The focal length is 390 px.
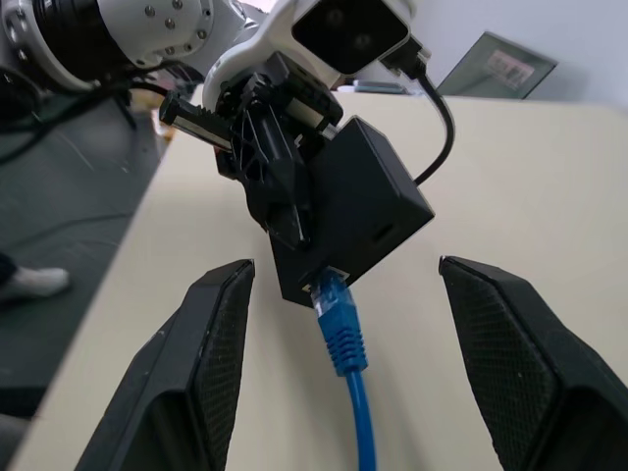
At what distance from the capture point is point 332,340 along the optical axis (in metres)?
0.127

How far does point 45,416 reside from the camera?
21.9cm

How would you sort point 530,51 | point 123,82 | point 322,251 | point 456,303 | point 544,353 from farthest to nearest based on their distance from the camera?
point 530,51 → point 123,82 → point 322,251 → point 456,303 → point 544,353

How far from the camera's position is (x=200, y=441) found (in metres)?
0.064

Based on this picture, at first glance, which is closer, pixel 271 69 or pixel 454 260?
pixel 454 260

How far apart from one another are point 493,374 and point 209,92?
0.607 ft

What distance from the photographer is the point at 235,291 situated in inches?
3.14

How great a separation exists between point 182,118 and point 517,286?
0.501ft

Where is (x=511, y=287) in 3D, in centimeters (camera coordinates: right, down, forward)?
(4.0, 1.0, 7.6)

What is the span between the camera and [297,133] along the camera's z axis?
0.186 m

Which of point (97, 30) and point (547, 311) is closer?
point (547, 311)

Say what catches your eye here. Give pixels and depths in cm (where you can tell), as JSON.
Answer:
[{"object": "box", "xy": [364, 211], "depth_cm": 12.8}, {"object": "blue Ethernet cable", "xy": [343, 340]}]

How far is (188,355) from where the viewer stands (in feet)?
0.207

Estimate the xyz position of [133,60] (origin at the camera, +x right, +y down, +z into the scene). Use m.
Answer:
(-0.112, -0.112, 0.245)

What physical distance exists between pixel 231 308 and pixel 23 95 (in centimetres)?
26.1

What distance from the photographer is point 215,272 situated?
0.089 metres

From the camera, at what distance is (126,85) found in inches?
10.72

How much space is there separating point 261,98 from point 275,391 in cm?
16.7
